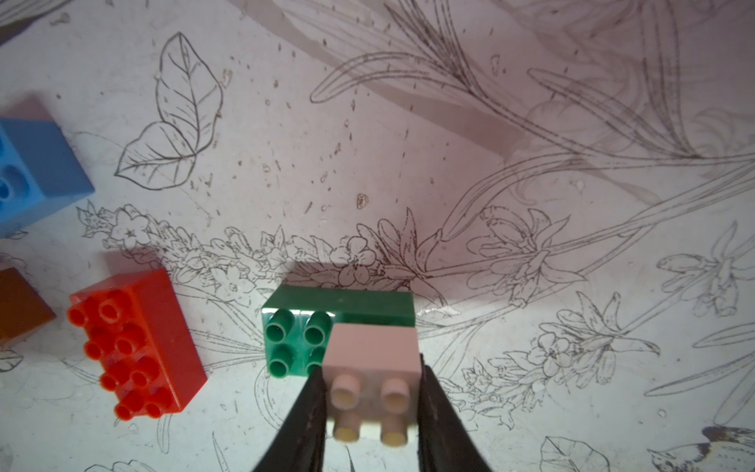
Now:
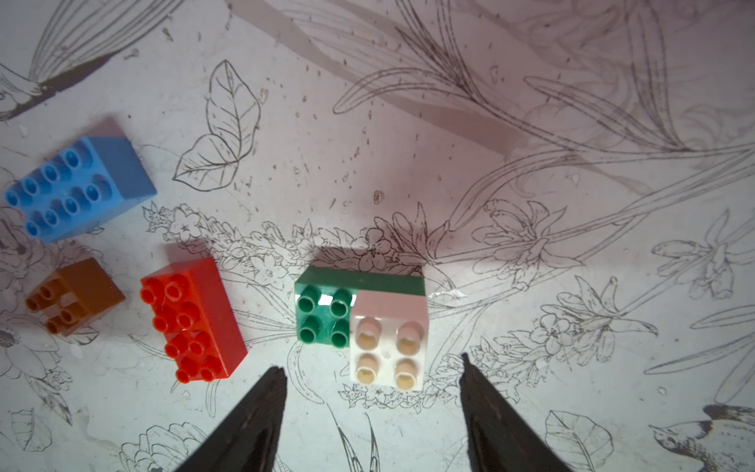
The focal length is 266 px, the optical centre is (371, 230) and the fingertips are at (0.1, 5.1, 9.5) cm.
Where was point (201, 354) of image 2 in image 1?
[146, 386]
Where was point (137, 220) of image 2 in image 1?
[70, 223]
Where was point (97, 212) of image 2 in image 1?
[10, 213]
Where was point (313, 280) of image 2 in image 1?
[285, 303]
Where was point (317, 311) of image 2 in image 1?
[289, 339]
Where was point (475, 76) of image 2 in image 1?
[473, 66]
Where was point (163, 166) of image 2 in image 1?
[102, 158]
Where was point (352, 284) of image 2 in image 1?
[330, 306]
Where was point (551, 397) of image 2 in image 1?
[548, 422]
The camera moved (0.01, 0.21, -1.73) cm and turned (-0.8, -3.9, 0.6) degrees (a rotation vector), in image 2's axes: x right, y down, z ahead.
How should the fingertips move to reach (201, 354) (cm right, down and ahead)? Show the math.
In image 1: (146, 386)
Lens distortion: small
With the camera's turn undone = (146, 386) rotated by (0.8, 3.9, -0.6) degrees = (178, 375)
Parallax in x = 178 - 201 = -23 px
Pixels from centre = 178 - 371 = -193 px
Depth = (focal length * move right - pixels from centre * move ahead) / parallax = (266 * 0.01 - (-193) * (-1.73)) / (-23) = (2.66 - 333.89) / (-23) = -331.23 / (-23) = 14.4 cm
Right of the camera ≈ -9.2 cm
Down from the camera ≈ 6.3 cm
Offset = (right, down, depth) - fingertips = (-9.2, 6.3, 14.4) - (0.1, 5.1, 9.5) = (-9.3, 1.2, 4.9) cm
Is that point where the fingertips would close? no
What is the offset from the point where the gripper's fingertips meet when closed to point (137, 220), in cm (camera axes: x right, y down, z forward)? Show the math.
In image 1: (70, 223)
Lens distortion: small
With the camera's turn undone = (70, 223) rotated by (0.8, 3.9, -0.6) degrees = (108, 223)
Parallax in x = 108 - 137 = -29 px
Pixels from centre = 108 - 371 = -263 px
Depth = (focal length * move right - pixels from centre * move ahead) / parallax = (266 * 0.01 - (-263) * (-1.73)) / (-29) = (2.66 - 454.99) / (-29) = -452.33 / (-29) = 15.6 cm
Right of the camera = (x - centre x) * depth / focal length = (137 - 371) * 15.6 / 266 = -13.7 cm
Down from the camera = (y - centre y) * depth / focal length = (220 - 230) * 15.6 / 266 = -0.6 cm
Offset = (right, down, depth) - fingertips = (-13.7, -0.6, 15.6) - (0.1, 5.1, 9.5) = (-13.8, -5.7, 6.1) cm
Is that point where the fingertips would close? no
